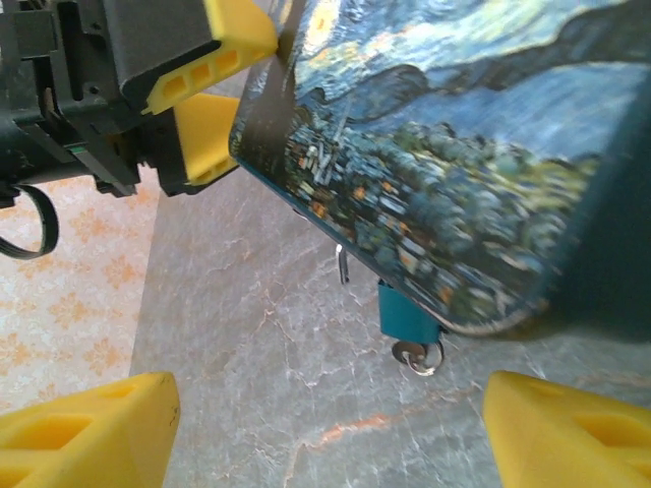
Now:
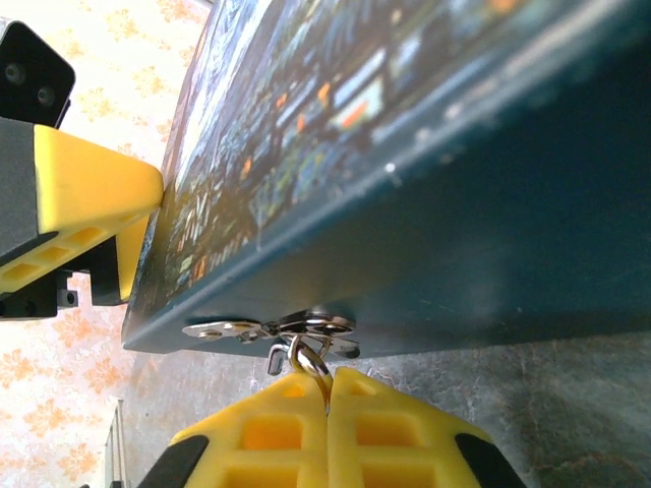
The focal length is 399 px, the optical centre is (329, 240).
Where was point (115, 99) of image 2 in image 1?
hidden
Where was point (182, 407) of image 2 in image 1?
[205, 434]
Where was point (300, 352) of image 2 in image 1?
moved
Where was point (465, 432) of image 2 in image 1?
on the gripper
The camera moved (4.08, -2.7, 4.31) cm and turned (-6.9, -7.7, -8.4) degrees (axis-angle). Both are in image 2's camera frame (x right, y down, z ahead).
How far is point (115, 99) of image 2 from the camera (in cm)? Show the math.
In image 1: hidden, so can't triangulate
Depth ≈ 65.3 cm
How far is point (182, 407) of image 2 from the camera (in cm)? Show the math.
In image 1: (205, 434)
Lens distortion: small
With the camera's turn undone = (205, 434) rotated by (6.9, 7.7, 8.4) degrees = (245, 358)
Disparity in x = 245 − 182 = 63 px
Pixels from centre = 245 − 329 = -84 px
Depth = (focal length × move right − pixels from centre × move ahead) ÷ disparity = (399 × 4.08 − (-84) × 4.31) ÷ 63 = (1627.92 − (-362.04)) ÷ 63 = 1989.96 ÷ 63 = 31.6 cm
